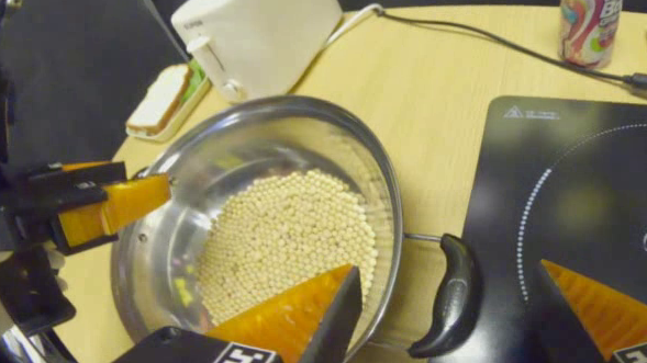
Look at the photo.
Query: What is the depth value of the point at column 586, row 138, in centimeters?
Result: 20.3
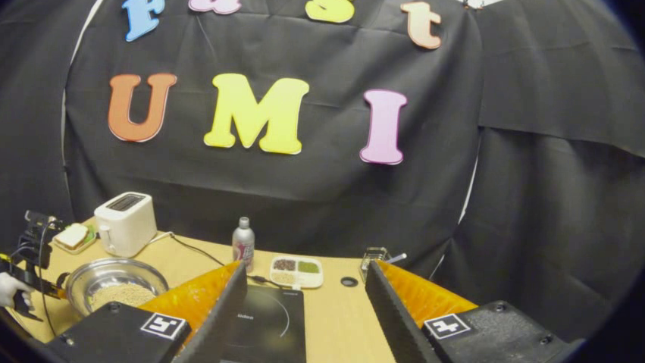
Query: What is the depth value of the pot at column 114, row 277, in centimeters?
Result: 39.1
